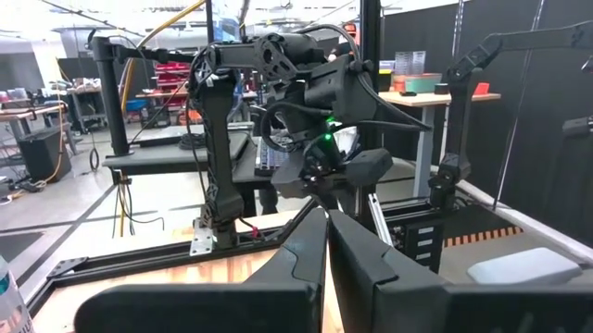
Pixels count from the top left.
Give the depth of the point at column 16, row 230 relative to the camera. 2.52 m
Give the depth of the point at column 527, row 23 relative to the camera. 2.17 m
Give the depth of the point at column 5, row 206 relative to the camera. 2.95 m
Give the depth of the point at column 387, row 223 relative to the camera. 0.80 m
